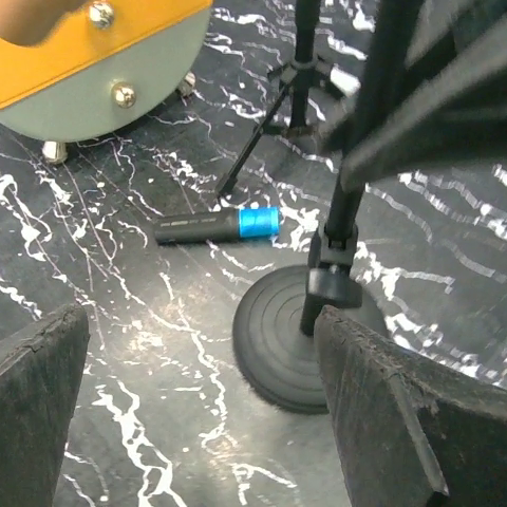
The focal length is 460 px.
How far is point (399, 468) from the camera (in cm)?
8.5
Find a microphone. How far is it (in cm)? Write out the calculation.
Position in the image: (223, 226)
Opposite edges: (154, 229), (277, 222)
Size in pixels = √((277 − 154)² + (229 − 222)²) = 123 px
Actual size ≈ 10.4 cm
Depth = focal length × actual size ÷ size in pixels = 460 × 10.4 ÷ 123 = 38.9 cm
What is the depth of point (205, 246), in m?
0.391
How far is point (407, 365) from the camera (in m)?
0.091
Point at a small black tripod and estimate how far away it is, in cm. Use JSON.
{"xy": [303, 74], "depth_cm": 36.6}
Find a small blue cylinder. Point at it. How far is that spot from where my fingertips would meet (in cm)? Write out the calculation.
Where the fingertips would meet: pixel (199, 312), depth ≈ 14.9 cm
Small blue cylinder: pixel (257, 221), depth ≈ 37.9 cm
Forward = object depth − fingertip depth = 37.9 − 14.9 = 23.0 cm
Right of the fingertips ≈ 4.4 cm
Down from the fingertips ≈ -4.8 cm
Distance = √(forward² + right² + down²) = √(23.0² + 4.4² + (-4.8)²) = 23.9 cm
